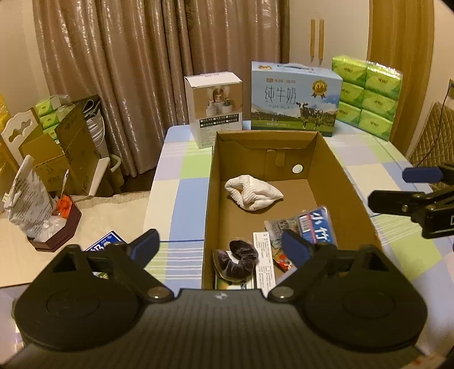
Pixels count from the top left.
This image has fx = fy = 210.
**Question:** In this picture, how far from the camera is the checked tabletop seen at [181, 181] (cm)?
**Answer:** 49.6

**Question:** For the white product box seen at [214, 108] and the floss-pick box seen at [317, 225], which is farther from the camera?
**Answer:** white product box

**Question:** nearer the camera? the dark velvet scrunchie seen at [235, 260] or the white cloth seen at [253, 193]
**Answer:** dark velvet scrunchie

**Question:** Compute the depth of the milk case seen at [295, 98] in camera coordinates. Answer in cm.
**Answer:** 55.8

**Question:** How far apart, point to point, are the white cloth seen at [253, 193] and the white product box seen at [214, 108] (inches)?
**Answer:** 10.3

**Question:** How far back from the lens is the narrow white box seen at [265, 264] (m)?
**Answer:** 0.290

